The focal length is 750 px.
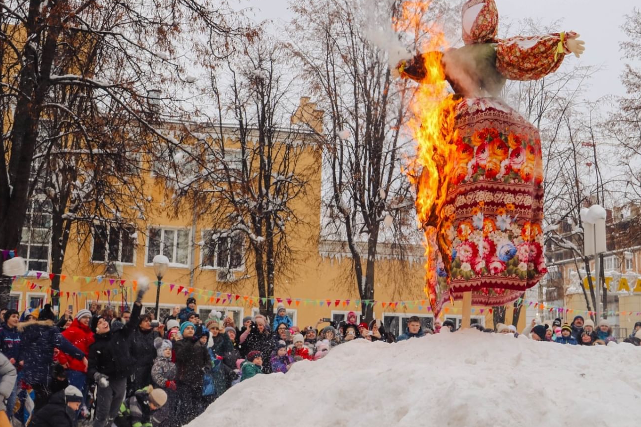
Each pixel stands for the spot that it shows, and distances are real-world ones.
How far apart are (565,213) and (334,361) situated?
73.3 ft

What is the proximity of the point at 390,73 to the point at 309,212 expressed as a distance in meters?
11.3

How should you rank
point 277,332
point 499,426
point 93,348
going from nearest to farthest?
point 499,426 → point 93,348 → point 277,332

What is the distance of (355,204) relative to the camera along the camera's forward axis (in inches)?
889

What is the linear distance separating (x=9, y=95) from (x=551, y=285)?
24648 millimetres

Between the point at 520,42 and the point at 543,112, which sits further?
the point at 543,112

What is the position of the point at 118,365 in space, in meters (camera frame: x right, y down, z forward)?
(-2.91, 2.20, 11.08)

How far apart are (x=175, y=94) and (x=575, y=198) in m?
19.5

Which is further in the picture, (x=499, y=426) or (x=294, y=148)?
(x=294, y=148)

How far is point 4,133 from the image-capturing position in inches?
579

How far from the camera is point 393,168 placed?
72.2ft

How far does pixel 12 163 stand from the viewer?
12732 mm

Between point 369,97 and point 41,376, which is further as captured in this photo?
point 369,97

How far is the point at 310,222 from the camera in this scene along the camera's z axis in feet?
89.2

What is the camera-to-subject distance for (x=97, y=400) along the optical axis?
1113cm

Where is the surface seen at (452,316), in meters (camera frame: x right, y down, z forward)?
(5.48, 4.25, 30.95)

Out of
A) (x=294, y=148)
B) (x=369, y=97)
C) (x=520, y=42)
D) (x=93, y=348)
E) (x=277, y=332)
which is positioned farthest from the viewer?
(x=294, y=148)

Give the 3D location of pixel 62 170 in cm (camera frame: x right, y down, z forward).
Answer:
(-459, -76, 1370)

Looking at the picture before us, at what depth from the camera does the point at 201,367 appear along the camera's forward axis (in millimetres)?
12158

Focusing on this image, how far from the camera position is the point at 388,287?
105 feet

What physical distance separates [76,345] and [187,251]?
22.4 m

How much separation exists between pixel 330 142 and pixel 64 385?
13623 mm

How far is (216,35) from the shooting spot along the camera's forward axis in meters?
13.0
